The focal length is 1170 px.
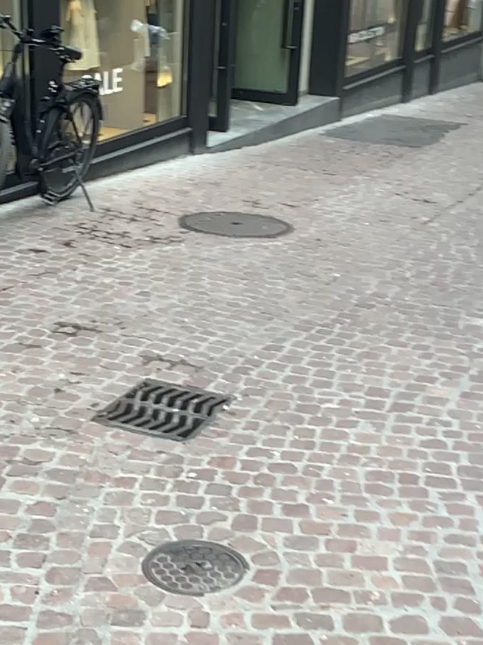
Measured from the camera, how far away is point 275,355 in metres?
4.96

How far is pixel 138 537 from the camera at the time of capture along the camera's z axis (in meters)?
3.36

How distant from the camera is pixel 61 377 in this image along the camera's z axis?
15.0 feet

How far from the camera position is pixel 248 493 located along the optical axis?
12.1 ft

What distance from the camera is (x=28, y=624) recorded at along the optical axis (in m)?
2.87

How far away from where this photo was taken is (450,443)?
4.11 meters

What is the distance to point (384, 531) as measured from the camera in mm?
3452
